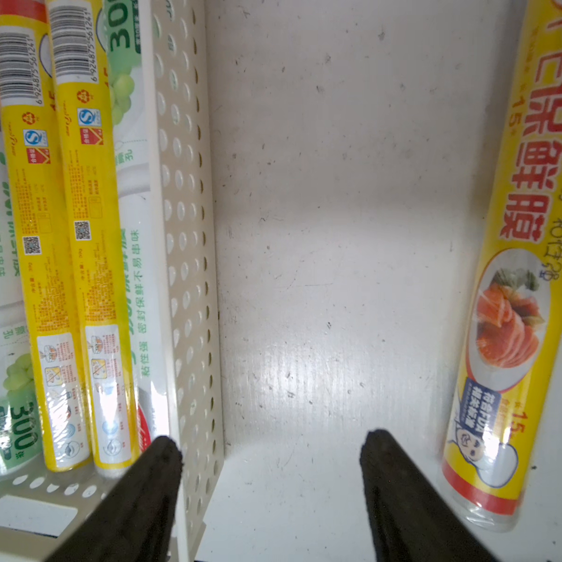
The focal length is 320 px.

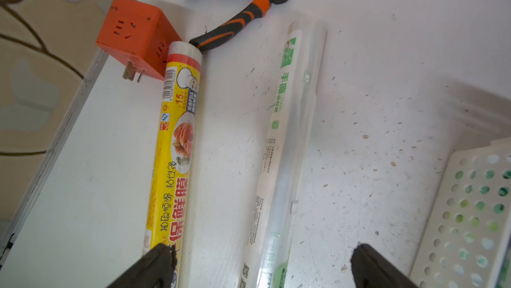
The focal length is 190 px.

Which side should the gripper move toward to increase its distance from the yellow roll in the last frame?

Right

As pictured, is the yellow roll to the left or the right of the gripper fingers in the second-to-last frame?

Right

